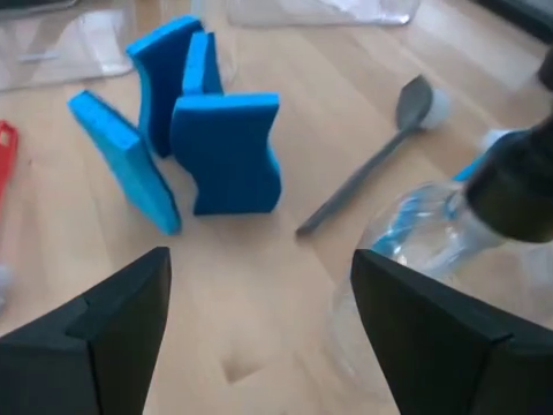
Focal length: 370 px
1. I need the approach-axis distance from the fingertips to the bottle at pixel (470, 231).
About 1.8 centimetres
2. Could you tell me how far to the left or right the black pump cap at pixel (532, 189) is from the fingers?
Right 7.4 centimetres
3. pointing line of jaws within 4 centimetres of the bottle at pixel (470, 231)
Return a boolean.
False
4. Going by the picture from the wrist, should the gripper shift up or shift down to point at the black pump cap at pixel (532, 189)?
Up
